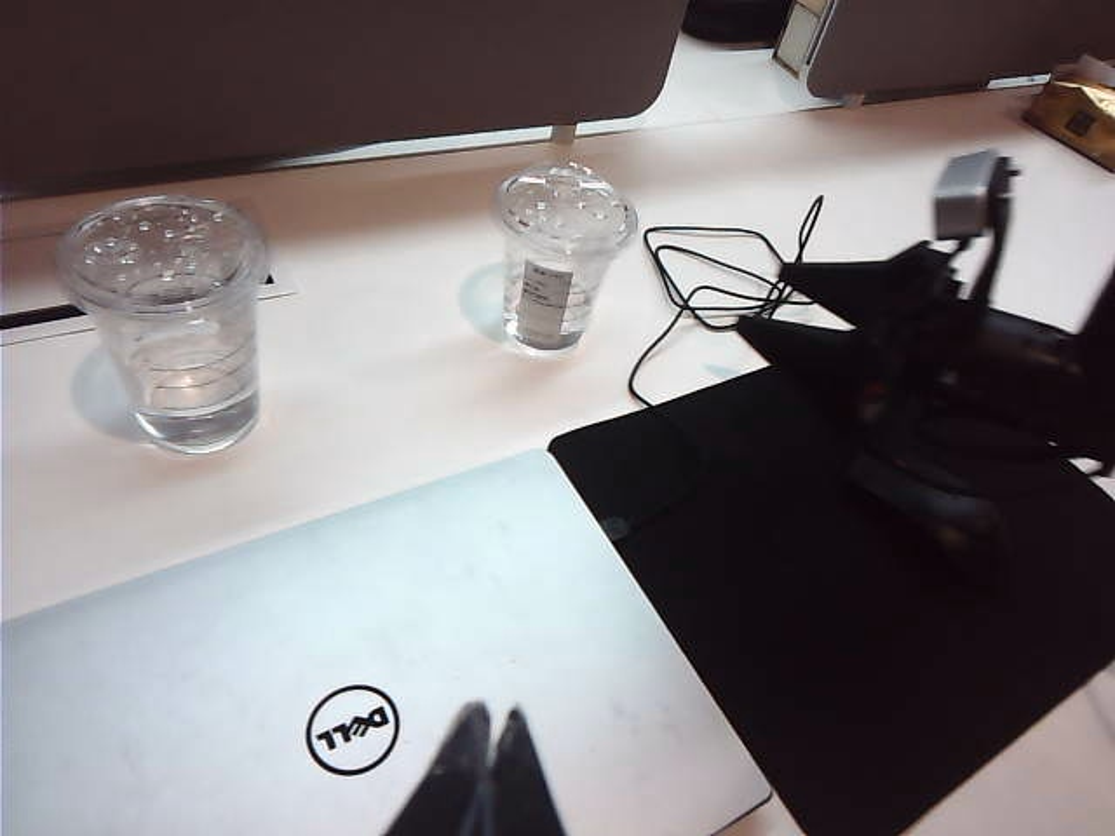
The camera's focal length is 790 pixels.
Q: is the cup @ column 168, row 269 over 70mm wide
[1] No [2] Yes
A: 2
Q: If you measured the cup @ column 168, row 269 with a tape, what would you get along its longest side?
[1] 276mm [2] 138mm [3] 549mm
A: 2
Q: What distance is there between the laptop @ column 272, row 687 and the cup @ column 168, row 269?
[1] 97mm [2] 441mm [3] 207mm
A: 3
